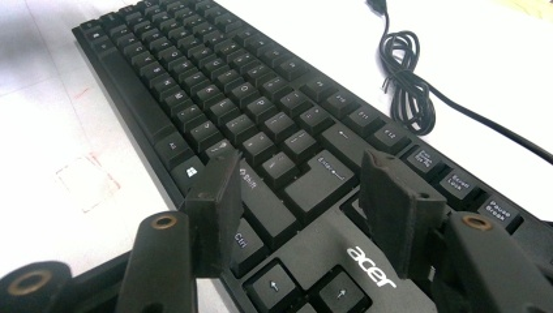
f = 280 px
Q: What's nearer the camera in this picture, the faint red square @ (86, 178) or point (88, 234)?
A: Point (88, 234).
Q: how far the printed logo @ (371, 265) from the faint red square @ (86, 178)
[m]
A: About 0.171m.
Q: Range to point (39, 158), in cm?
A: About 18.7cm.
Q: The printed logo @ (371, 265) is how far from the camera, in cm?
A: About 12.0cm.
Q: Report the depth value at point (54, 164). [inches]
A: About 7.2in.
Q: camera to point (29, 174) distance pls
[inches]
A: About 7.0in.
